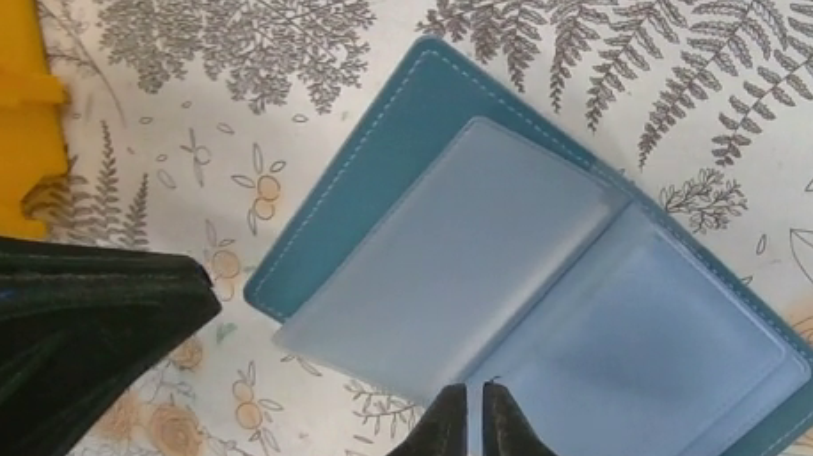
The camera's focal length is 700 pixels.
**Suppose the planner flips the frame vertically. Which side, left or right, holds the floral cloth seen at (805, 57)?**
right

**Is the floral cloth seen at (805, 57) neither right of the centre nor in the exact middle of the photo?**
no

